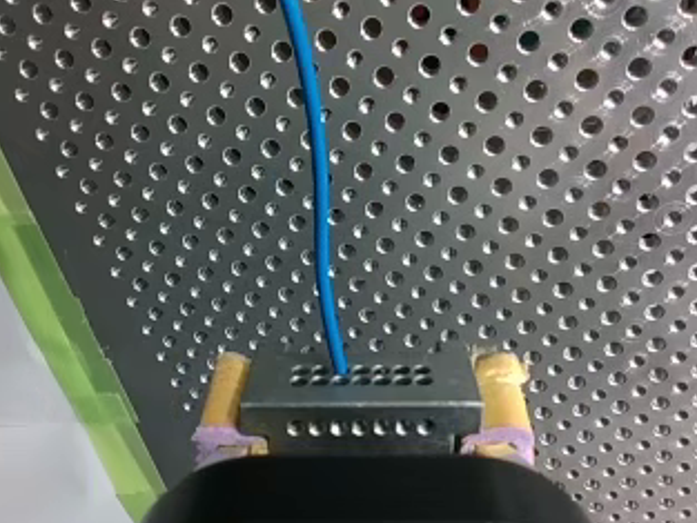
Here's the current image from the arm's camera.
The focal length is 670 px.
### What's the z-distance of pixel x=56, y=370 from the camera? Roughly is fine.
Estimated at 42 cm.

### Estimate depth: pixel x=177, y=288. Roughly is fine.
I'd say 37 cm.

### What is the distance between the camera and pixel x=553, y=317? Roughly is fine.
It's 34 cm away.

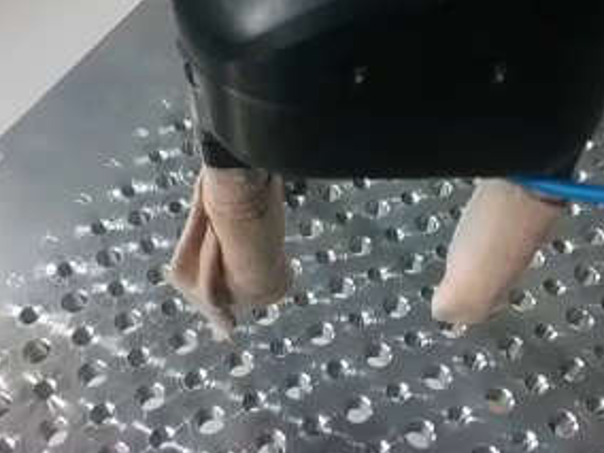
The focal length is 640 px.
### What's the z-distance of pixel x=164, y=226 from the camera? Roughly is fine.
Estimated at 24 cm.

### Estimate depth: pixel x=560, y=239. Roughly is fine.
I'd say 24 cm.

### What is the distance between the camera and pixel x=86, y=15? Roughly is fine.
It's 32 cm away.

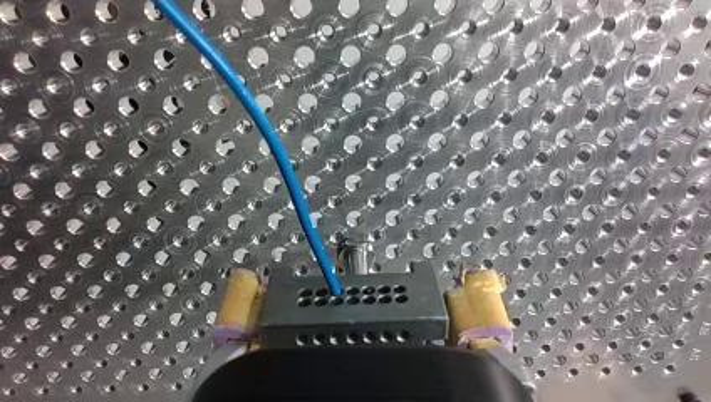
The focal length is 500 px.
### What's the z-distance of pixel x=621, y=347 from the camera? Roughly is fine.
Estimated at 30 cm.

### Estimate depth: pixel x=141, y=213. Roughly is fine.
I'd say 25 cm.

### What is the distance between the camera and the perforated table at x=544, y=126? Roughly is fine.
It's 24 cm away.

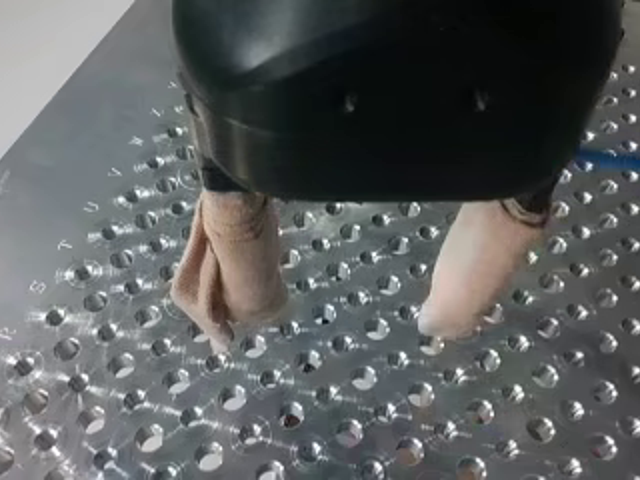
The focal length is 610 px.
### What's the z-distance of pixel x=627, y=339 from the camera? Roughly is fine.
Estimated at 22 cm.

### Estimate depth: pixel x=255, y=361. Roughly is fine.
I'd say 21 cm.

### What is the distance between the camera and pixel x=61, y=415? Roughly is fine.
It's 20 cm away.

